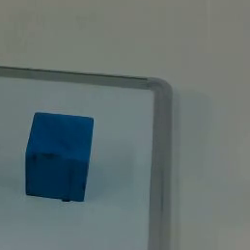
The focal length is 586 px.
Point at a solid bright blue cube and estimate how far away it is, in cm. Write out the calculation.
Position in the image: (61, 156)
Edge pixels: (51, 198), (63, 115)
Size in pixels = √((63 − 51)² + (198 − 115)²) = 84 px
True size ≈ 6.9 cm
Depth = focal length × true size / size in pixels = 586 × 6.9 / 84 = 48.1 cm
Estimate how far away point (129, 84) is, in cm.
58.8
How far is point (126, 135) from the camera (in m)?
0.540
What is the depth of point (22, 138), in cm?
53.9
